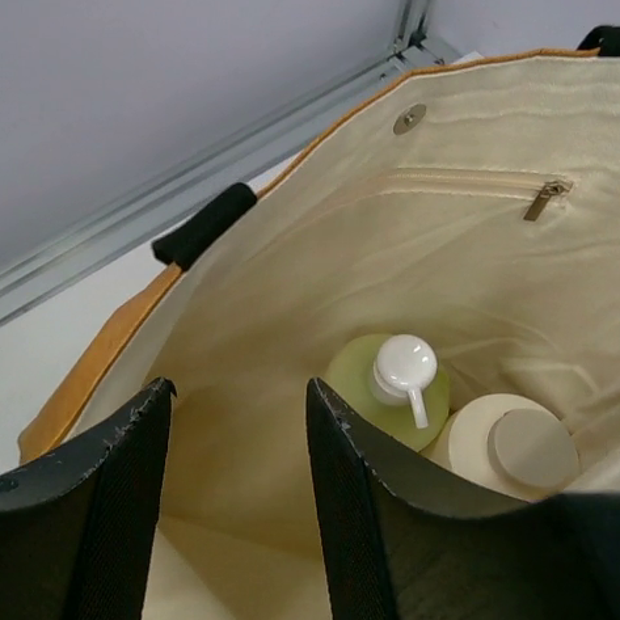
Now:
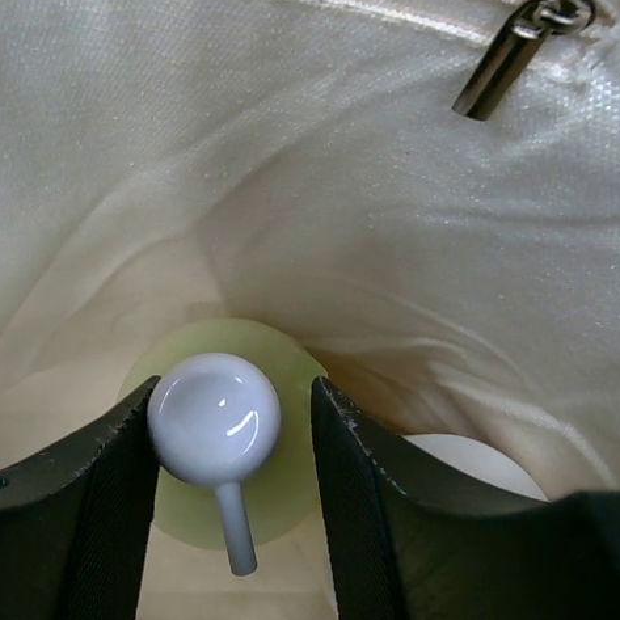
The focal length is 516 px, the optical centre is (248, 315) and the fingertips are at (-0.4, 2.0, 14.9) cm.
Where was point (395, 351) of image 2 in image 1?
[478, 349]
